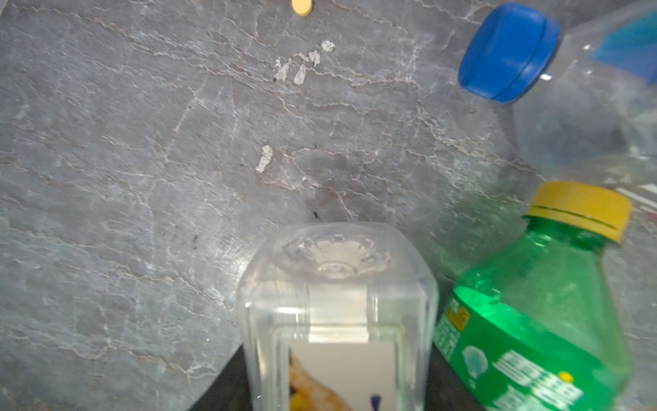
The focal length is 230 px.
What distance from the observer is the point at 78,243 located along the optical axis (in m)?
0.14

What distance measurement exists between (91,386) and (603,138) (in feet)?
0.94

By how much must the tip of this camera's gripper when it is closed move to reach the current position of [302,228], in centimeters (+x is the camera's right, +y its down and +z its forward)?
(-1.6, -3.7, 4.0)

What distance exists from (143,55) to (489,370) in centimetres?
22.3

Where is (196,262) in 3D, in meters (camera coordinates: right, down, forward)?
(-0.082, 0.034, 0.139)

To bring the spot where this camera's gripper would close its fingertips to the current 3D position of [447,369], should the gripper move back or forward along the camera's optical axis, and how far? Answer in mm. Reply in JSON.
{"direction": "back", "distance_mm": 27}

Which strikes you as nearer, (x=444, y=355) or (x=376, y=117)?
(x=444, y=355)

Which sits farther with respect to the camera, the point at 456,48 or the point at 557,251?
the point at 456,48

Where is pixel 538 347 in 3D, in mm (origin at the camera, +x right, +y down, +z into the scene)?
(76, 50, 85)

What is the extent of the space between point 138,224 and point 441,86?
0.628 feet

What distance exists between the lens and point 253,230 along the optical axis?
0.14m

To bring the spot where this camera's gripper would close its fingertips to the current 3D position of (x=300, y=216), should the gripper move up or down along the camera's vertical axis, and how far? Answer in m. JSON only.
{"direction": "up", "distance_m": 0.043}

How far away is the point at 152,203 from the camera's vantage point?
0.14m

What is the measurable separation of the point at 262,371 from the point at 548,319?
0.11 metres

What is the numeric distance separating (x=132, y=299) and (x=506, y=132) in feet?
0.79

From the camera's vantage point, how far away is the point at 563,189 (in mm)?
102

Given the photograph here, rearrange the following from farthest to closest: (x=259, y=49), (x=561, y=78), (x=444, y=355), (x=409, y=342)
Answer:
1. (x=259, y=49)
2. (x=444, y=355)
3. (x=561, y=78)
4. (x=409, y=342)

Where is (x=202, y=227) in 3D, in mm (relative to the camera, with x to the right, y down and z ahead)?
(-77, 14, 137)

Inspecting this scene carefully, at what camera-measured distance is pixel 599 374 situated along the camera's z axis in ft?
0.26

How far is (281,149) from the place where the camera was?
13.4 cm

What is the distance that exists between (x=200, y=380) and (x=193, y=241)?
8.2 centimetres

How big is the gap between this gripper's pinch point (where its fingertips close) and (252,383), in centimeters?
3.7

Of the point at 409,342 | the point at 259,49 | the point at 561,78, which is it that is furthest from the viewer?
the point at 259,49

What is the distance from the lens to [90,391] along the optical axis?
145mm

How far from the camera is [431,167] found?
133 millimetres

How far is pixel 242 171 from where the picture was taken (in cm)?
13.5
